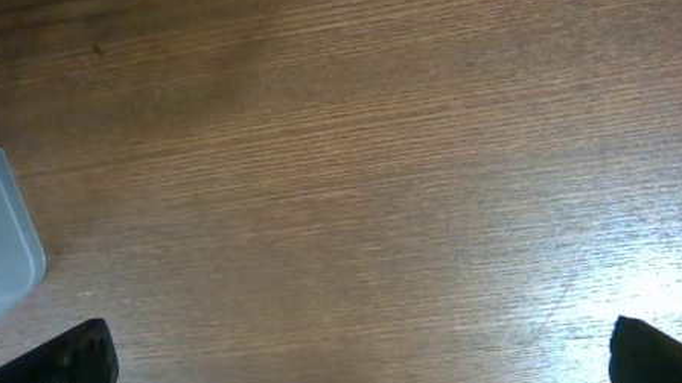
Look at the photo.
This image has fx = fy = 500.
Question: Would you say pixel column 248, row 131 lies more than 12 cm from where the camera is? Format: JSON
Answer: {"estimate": true}

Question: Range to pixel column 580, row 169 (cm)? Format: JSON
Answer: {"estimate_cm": 22.7}

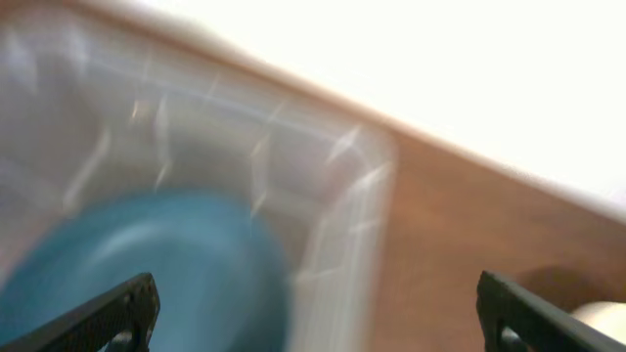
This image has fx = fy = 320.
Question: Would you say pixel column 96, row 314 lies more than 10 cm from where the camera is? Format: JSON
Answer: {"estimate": false}

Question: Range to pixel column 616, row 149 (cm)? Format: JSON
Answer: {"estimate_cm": 37.4}

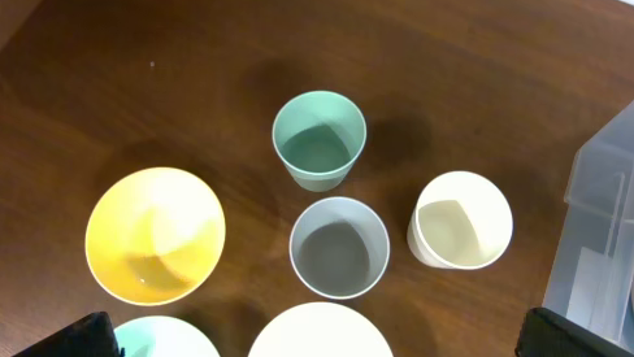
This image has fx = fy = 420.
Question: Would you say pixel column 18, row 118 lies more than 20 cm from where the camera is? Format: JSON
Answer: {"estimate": true}

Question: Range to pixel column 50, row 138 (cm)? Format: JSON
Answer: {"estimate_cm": 44.4}

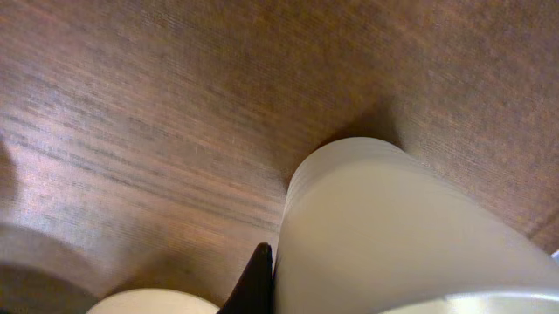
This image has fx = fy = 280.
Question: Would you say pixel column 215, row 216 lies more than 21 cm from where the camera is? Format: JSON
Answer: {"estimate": false}

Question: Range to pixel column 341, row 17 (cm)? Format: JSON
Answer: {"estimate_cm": 9.4}

